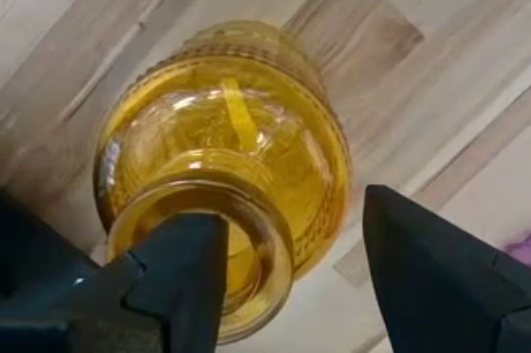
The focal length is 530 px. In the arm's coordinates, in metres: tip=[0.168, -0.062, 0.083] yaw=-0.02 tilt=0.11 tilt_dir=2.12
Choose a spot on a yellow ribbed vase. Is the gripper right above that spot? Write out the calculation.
Yellow ribbed vase: at (238, 122)
Spot straight below the gripper: (303, 195)
Gap right in the picture ≈ -0.014 m
Gap up in the picture ≈ 0.017 m
Picture right, in the arm's axes = (cos(yaw), sin(yaw)) = (cos(-0.02), sin(-0.02)) = (1.000, -0.020)
Picture up, in the arm's axes = (-sin(yaw), cos(yaw)) = (0.020, 1.000)
Move = gap right * picture right + gap up * picture up = -0.014 * (1.000, -0.020) + 0.017 * (0.020, 1.000) = (-0.014, 0.017) m
Target = tip + move = (0.168, -0.062) + (-0.014, 0.017) = (0.154, -0.045) m
Distance to move = sqrt((-0.014)^2 + 0.017^2) = 0.022 m
Lined up (within 0.02 m)? 0.022 >= 0.02, so no
